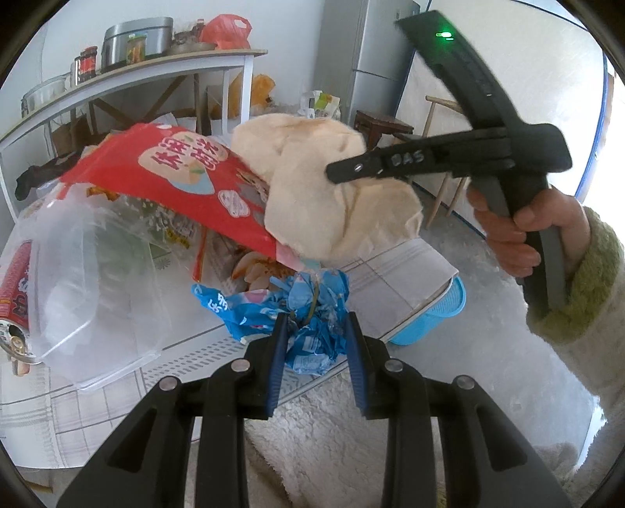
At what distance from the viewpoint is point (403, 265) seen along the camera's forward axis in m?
0.220

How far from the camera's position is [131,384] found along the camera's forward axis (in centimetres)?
10.4

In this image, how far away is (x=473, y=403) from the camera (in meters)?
0.050

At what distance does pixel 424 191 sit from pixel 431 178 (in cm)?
12.3

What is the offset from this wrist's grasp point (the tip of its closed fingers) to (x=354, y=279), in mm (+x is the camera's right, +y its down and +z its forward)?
(36, -20, 67)

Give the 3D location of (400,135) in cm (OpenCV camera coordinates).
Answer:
(51.5, -72.6, 117.5)

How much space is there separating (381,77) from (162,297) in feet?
6.737

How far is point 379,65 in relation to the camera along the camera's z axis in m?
1.341

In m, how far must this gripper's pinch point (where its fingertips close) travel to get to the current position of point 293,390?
0.043

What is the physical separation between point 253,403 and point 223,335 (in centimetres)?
9.3

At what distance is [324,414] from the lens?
0.474 feet

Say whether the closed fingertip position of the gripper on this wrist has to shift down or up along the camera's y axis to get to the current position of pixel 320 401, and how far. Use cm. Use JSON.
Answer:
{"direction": "down", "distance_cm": 6.4}

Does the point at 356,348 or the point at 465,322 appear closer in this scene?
the point at 356,348

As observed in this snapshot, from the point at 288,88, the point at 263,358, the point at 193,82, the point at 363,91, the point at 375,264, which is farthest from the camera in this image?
the point at 288,88

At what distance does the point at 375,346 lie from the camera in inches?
3.45

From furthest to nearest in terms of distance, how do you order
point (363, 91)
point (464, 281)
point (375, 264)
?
point (363, 91) → point (464, 281) → point (375, 264)

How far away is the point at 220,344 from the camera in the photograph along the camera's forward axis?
14.0cm

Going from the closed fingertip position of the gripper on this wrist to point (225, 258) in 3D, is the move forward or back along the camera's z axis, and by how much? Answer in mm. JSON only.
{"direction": "forward", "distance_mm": 65}

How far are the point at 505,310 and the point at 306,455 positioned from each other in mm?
1196

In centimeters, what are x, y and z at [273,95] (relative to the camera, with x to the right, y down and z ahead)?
(-33.2, -144.6, 170.3)

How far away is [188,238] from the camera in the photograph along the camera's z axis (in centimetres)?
17.3

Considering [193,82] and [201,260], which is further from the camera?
[193,82]

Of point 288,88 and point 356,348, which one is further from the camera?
point 288,88

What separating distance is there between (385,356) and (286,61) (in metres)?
2.286

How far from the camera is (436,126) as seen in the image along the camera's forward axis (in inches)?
51.81

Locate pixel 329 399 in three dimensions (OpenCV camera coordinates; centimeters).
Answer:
(1.3, 9.8, 15.1)
